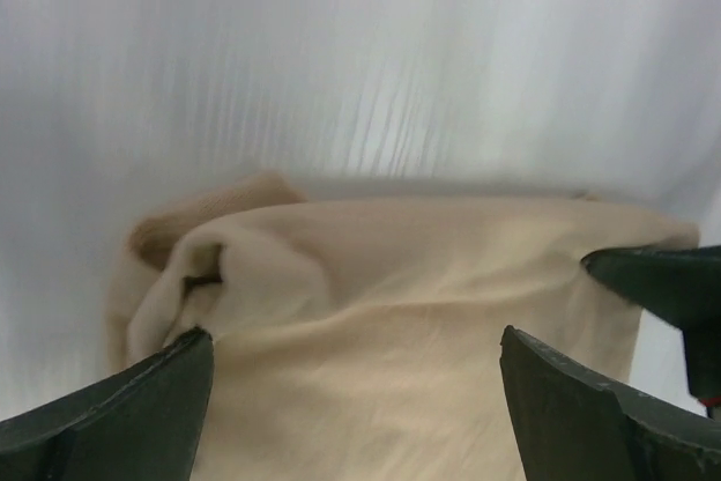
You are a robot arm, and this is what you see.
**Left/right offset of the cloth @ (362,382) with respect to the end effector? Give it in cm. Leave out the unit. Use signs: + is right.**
0.2

